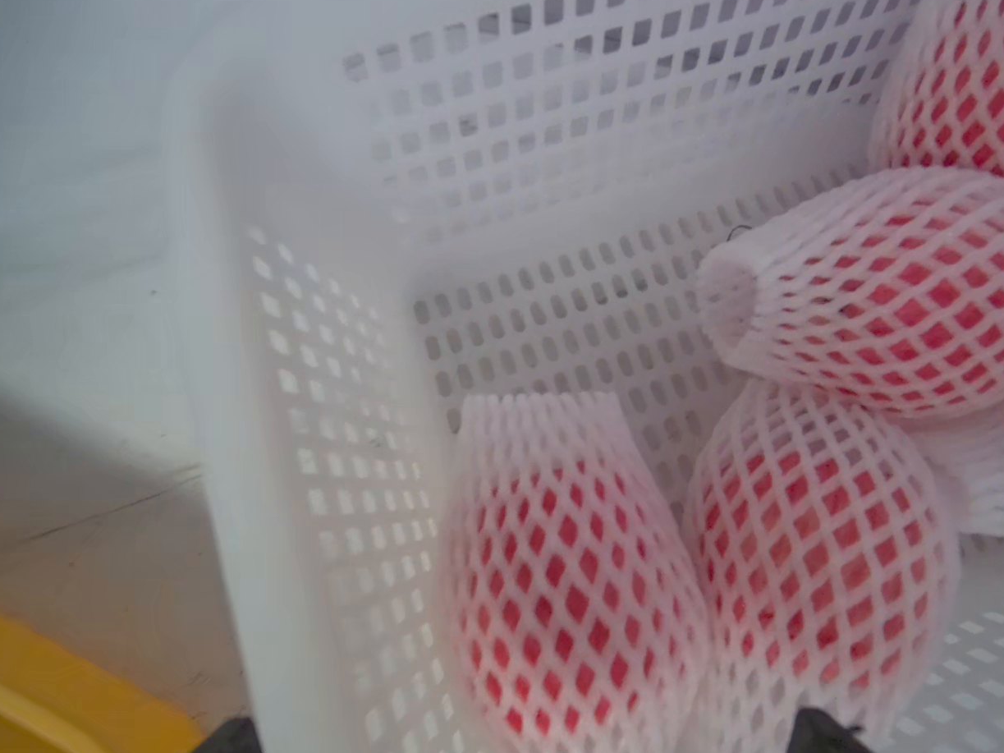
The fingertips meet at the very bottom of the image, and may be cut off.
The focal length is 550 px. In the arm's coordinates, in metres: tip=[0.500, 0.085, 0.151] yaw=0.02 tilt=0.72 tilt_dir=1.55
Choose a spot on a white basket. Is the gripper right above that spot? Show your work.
White basket: pixel (476, 138)
Spot straight below the gripper: (515, 690)
Error right in the image ≈ -0.015 m
Error up in the image ≈ 0.165 m
Image right, in the arm's axes = (cos(yaw), sin(yaw)) = (cos(0.02), sin(0.02)) = (1.000, 0.020)
Image up, in the arm's axes = (-sin(yaw), cos(yaw)) = (-0.020, 1.000)
Move = error right * image right + error up * image up = -0.015 * (1.000, 0.020) + 0.165 * (-0.020, 1.000) = (-0.018, 0.165) m
Goal = tip + move = (0.500, 0.085) + (-0.018, 0.165) = (0.482, 0.250) m
Length of the move = sqrt((-0.018)^2 + 0.165^2) = 0.166 m
Lined up (within 0.02 m)? 0.166 >= 0.02, so no
